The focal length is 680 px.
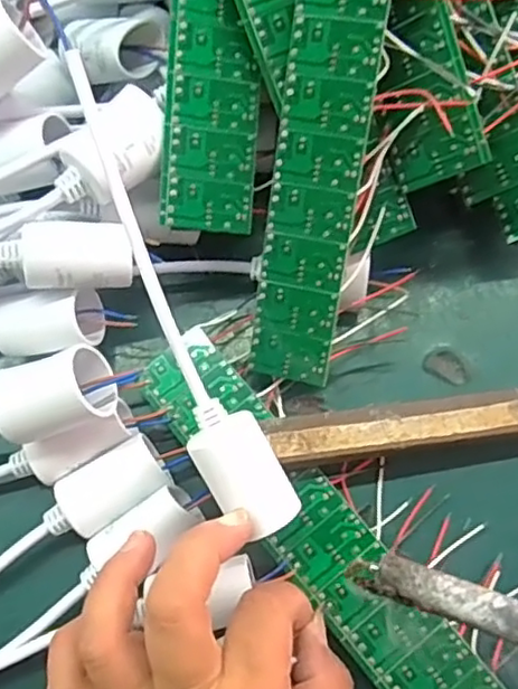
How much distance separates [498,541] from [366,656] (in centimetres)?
7.7

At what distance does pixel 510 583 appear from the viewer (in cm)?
28.6

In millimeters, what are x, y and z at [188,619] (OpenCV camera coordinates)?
(-23, 89, 216)

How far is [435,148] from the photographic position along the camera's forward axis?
11.10 inches

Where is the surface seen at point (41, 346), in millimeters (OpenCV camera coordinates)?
(-94, 1, 300)

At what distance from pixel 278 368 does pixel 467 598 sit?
0.407 feet

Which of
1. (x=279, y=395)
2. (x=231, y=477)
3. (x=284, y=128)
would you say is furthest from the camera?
(x=279, y=395)

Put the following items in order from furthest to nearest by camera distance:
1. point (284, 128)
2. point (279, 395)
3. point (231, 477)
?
point (279, 395) → point (284, 128) → point (231, 477)

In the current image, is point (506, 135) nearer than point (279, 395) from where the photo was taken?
Yes

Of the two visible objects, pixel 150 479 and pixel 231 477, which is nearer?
pixel 231 477

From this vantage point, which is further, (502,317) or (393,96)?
(502,317)

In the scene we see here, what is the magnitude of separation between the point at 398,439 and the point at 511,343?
8.2 centimetres

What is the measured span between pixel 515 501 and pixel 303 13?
221 millimetres

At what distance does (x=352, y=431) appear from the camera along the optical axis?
28.5 centimetres

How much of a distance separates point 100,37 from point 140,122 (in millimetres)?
56

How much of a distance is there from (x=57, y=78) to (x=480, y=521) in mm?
282

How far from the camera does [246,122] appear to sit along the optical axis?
0.293 m

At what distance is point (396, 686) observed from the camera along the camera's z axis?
0.266 metres

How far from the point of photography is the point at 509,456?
0.305 metres

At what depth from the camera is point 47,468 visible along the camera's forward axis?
0.286 m

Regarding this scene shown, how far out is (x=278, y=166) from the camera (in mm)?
284

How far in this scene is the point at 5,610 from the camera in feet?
0.964

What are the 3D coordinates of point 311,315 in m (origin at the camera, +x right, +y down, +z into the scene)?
(0.023, -0.012, 0.293)
